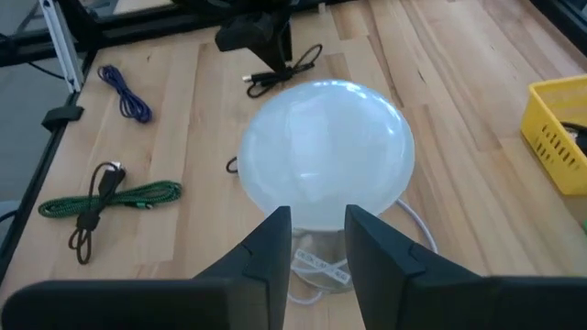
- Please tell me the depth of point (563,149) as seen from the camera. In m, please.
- 0.268 m
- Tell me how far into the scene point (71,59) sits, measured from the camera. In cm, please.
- 48.0 cm
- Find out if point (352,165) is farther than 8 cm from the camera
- Yes
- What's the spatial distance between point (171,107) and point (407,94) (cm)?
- 32.6 cm
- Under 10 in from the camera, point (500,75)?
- No
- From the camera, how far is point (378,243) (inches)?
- 3.0 in
